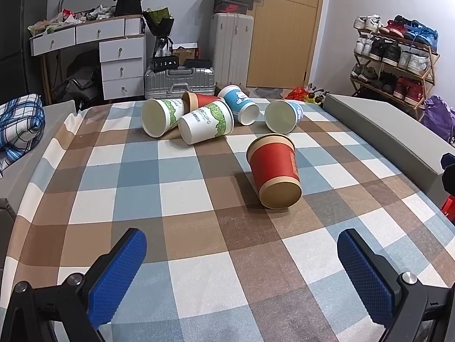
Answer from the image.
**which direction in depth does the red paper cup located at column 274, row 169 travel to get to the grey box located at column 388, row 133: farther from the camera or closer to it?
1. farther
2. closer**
1

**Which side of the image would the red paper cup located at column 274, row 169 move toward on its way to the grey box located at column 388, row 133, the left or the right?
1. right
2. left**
1

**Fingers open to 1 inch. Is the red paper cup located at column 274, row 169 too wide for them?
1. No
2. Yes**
2

